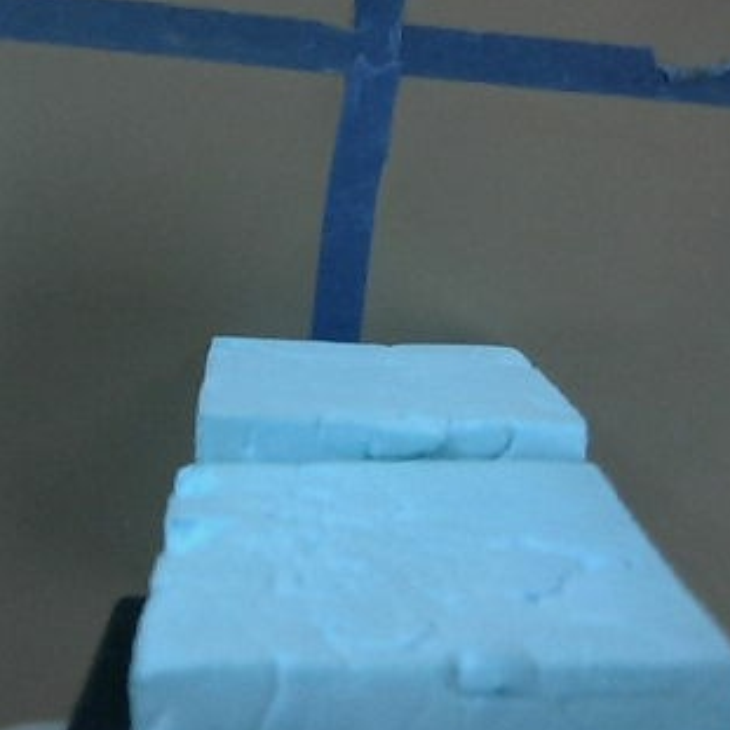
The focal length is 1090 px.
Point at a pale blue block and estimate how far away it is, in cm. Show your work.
Location: (428, 660)
Opposite edges: (139, 638), (724, 638)
Span in the image = 724 - 139 = 585 px
Real span ≈ 6.2 cm
Distance = focal length · real span / span in the image = 1090 · 6.2 / 585 = 11.6 cm
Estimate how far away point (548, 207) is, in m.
0.215
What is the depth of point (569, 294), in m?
0.217
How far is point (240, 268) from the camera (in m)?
0.216
